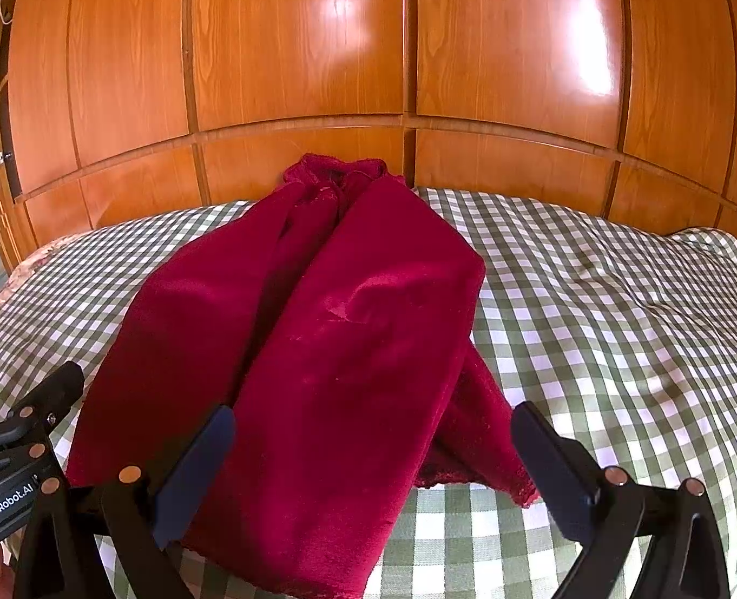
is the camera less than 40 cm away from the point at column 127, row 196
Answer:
no
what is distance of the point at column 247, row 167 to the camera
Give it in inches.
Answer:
Around 20.9 in.
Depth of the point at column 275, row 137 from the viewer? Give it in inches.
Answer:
Close to 19.6 in.
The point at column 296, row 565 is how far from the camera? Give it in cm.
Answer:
10.4 cm.
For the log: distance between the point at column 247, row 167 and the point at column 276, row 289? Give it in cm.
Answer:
Best guess: 37.2 cm.
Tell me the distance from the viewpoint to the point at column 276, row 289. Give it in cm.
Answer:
The camera is 26.9 cm from the point at column 276, row 289.
